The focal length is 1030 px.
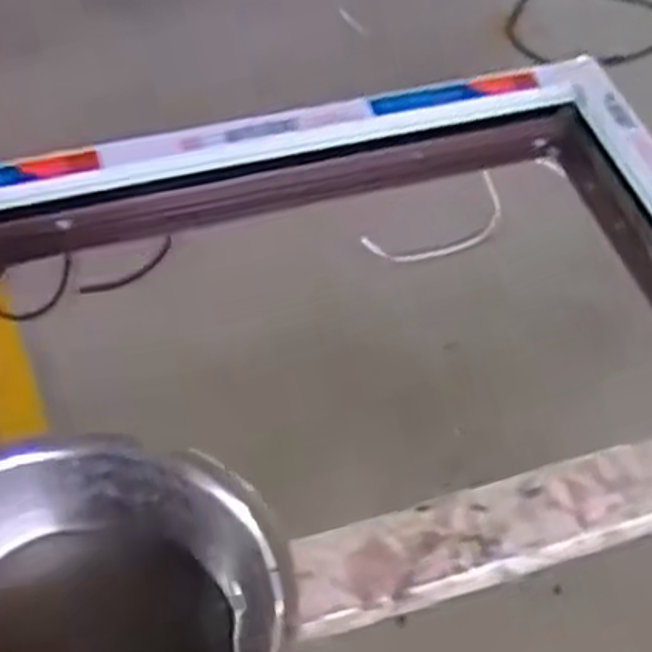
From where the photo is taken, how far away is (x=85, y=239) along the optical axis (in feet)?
2.92

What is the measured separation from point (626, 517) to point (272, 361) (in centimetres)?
122.6

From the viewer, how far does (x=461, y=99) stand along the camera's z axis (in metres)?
0.91

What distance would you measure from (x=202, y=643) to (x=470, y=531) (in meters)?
0.29

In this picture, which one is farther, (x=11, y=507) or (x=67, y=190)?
(x=67, y=190)

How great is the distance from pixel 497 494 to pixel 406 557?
8.3 centimetres

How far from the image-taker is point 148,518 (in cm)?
50.2

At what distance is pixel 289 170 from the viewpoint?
913 mm

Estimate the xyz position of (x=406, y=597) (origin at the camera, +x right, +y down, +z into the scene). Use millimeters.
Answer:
(54, 182, 682)

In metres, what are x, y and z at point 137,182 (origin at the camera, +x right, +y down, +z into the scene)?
(-0.156, -0.119, 0.876)

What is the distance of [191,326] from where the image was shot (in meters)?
1.89

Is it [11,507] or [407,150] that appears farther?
[407,150]

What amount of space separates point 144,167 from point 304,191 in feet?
0.48

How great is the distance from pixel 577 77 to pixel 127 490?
0.62 m

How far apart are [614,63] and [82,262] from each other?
4.520 feet

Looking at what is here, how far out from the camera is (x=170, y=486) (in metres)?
0.49

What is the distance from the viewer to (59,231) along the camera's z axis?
88.2 centimetres

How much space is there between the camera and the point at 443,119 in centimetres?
91.8

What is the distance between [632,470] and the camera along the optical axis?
747 mm

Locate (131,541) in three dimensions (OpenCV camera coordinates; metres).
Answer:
(-0.095, 0.105, 0.506)
